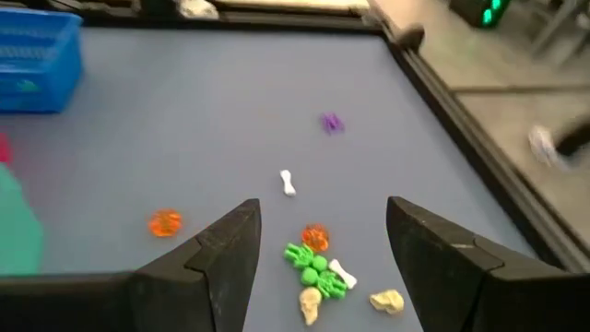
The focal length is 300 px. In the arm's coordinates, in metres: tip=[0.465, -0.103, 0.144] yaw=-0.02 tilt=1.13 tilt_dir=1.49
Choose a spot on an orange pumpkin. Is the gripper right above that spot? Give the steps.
Orange pumpkin: pixel (164, 221)
Going straight down, the gripper lands at: (280, 330)
Offset right in the image ≈ -0.100 m
Offset up in the image ≈ 0.075 m
Image right, in the arm's axes = (cos(yaw), sin(yaw)) = (cos(-0.02), sin(-0.02)) = (1.000, -0.020)
Image up, in the arm's axes = (-sin(yaw), cos(yaw)) = (0.020, 1.000)
Move = offset right * image right + offset up * image up = -0.100 * (1.000, -0.020) + 0.075 * (0.020, 1.000) = (-0.099, 0.077) m
Target = tip + move = (0.465, -0.103) + (-0.099, 0.077) = (0.366, -0.026) m
Length of the move = sqrt((-0.099)^2 + 0.077^2) = 0.125 m
Lined up (within 0.02 m)? 0.125 >= 0.02, so no
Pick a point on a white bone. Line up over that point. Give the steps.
White bone: pixel (288, 183)
Going straight down, the gripper lands at: (280, 330)
Offset right in the image ≈ 0.001 m
Offset up in the image ≈ 0.128 m
Image right, in the arm's axes = (cos(yaw), sin(yaw)) = (cos(-0.02), sin(-0.02)) = (1.000, -0.020)
Image up, in the arm's axes = (-sin(yaw), cos(yaw)) = (0.020, 1.000)
Move = offset right * image right + offset up * image up = 0.001 * (1.000, -0.020) + 0.128 * (0.020, 1.000) = (0.004, 0.128) m
Target = tip + move = (0.465, -0.103) + (0.004, 0.128) = (0.469, 0.025) m
Length of the move = sqrt(0.004^2 + 0.128^2) = 0.128 m
Lined up before the move (within 0.02 m)? 0.128 >= 0.02, so no
